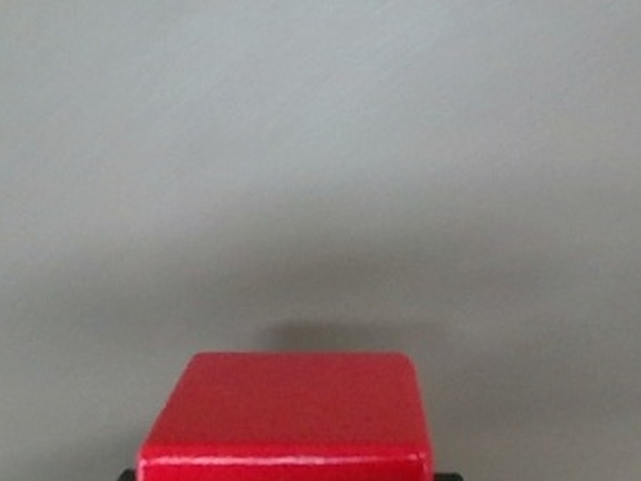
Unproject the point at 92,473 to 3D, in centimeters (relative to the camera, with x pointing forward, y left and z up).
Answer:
(24.9, 6.9, -7.1)

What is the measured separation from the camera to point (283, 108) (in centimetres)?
23.7

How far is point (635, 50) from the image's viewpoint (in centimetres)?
23.7

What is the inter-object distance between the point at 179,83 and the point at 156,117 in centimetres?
1.2

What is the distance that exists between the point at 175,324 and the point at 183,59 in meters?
0.08

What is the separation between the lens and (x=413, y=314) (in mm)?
245

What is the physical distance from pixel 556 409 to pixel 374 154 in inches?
3.83

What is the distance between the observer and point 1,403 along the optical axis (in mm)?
246

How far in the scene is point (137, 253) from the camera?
0.24 m

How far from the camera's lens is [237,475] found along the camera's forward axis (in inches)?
5.10

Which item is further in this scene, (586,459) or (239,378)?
(586,459)

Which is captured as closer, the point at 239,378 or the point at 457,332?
the point at 239,378

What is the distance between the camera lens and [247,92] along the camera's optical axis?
0.776ft

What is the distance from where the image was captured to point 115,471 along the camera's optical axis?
24.9cm

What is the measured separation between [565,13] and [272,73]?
89 millimetres

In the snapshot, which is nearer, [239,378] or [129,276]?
[239,378]

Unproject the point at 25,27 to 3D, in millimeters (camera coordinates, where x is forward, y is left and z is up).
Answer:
(233, 86, 62)

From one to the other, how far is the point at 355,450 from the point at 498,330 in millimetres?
127

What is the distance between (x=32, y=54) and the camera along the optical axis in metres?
0.23

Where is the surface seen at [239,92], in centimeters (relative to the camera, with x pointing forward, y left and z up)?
(23.7, 2.4, 4.4)

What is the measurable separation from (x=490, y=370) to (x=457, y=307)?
2.2cm
